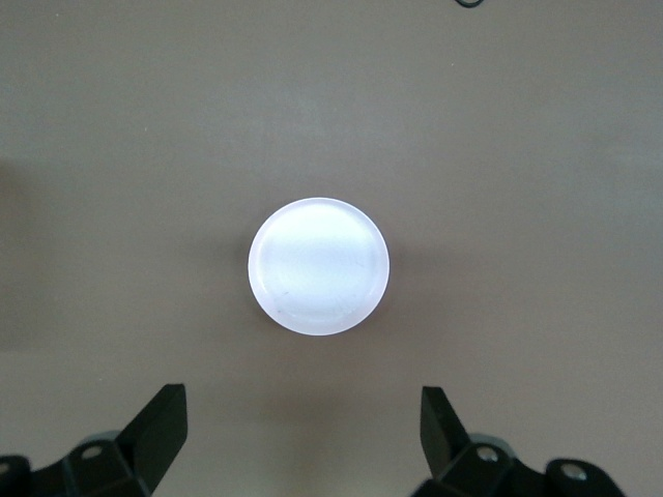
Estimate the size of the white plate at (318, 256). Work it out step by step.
Real size ≈ 18.4 cm
Edges: (249, 266), (388, 266)
Size in pixels = 388 - 249 = 139 px
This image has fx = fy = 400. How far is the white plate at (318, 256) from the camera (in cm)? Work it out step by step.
Depth = focal length · real size / size in pixels = 400 · 18.4 / 139 = 52.9 cm
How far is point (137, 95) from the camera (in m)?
0.501
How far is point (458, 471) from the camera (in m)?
0.099
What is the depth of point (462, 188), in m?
0.537
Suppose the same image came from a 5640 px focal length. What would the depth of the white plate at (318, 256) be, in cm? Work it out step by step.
Depth = focal length · real size / size in pixels = 5640 · 18.4 / 139 = 746.6 cm
